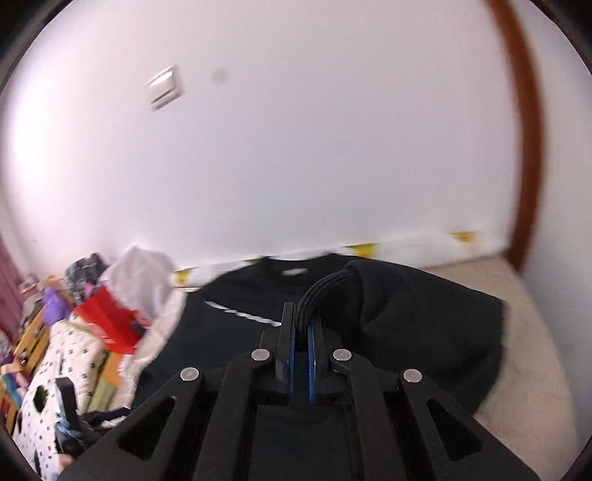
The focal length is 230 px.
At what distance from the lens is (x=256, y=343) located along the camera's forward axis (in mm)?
397

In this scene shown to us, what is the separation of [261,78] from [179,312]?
22.90 inches

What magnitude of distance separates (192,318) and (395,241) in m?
0.495

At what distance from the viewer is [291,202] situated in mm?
491

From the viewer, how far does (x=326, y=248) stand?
532 millimetres

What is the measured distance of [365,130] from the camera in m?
0.383

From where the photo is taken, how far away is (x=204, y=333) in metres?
0.435

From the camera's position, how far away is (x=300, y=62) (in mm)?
322

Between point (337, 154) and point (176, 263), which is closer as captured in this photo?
point (337, 154)

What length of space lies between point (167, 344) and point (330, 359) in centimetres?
48.6

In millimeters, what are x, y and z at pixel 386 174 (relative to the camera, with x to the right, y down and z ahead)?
(176, -159, 425)

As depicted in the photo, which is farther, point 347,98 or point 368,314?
point 347,98

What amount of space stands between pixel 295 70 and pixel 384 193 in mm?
311

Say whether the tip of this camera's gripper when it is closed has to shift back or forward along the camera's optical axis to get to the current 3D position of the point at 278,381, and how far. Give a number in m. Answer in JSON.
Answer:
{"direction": "back", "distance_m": 0.058}

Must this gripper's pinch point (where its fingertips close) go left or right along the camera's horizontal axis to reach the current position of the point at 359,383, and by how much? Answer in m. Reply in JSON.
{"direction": "right", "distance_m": 0.018}

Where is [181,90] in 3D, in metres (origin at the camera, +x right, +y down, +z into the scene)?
(-0.264, -0.361, 0.362)

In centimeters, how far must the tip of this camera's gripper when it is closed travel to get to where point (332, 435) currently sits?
22.3

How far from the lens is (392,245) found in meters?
0.480

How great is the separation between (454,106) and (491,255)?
35.3cm

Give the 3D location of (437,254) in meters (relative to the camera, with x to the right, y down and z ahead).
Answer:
(0.304, 0.006, 0.438)

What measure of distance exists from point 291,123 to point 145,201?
1.510ft

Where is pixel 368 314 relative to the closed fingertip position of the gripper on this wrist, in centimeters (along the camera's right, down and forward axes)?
(4.7, 0.7, 2.2)

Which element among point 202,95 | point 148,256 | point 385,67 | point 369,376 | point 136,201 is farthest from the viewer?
point 148,256

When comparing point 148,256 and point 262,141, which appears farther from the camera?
point 148,256

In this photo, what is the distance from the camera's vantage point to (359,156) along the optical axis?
415 millimetres

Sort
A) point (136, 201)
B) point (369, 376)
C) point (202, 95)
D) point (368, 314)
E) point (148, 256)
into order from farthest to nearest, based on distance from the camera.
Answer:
point (148, 256) → point (136, 201) → point (202, 95) → point (368, 314) → point (369, 376)

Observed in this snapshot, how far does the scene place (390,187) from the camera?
1.437 ft
